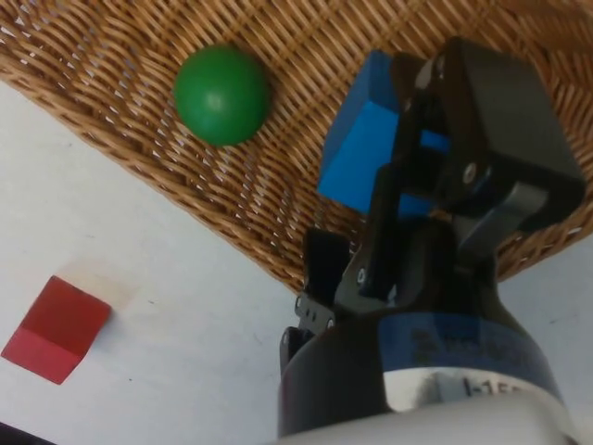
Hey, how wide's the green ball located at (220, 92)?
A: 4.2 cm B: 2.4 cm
A
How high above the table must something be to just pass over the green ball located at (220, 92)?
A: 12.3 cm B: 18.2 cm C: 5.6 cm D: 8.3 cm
C
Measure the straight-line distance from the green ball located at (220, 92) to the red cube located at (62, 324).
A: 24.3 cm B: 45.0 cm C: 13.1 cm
A
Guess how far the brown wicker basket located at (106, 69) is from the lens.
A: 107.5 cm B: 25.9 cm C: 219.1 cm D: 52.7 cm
B
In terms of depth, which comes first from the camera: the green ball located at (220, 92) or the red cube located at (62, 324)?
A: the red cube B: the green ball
B
